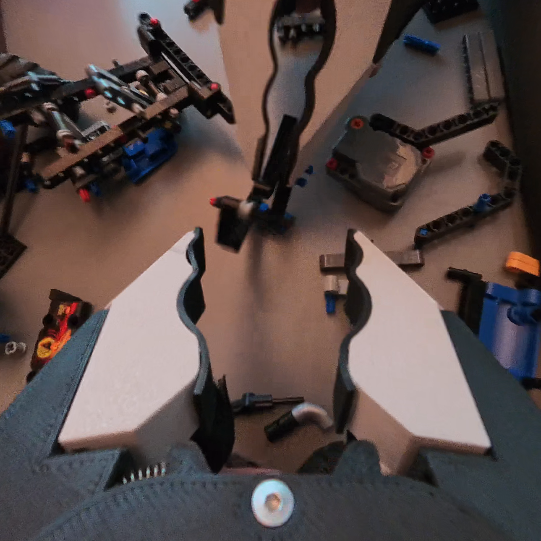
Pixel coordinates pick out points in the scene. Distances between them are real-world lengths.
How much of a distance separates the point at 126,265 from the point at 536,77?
0.848 feet

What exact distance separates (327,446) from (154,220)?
16.2cm

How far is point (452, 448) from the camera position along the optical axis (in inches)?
2.36

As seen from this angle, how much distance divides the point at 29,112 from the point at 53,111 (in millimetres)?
14

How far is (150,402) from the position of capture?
68 millimetres

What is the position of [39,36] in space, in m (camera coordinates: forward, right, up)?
(0.279, -0.190, 0.192)

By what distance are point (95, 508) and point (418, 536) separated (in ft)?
0.15

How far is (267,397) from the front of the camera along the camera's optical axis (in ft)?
0.55

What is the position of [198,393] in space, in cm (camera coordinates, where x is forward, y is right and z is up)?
(7.1, -1.5, -2.6)

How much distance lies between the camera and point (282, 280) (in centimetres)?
19.2

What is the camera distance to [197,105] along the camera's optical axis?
0.20m

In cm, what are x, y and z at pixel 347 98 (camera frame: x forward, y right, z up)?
(14.6, 3.3, 7.4)

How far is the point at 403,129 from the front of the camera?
0.18 meters

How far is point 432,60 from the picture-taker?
8.63 inches

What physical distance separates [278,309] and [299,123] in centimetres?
9.5

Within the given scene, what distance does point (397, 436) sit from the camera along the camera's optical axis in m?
0.06

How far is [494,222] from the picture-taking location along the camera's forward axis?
183 millimetres

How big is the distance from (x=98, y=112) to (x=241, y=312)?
186 millimetres
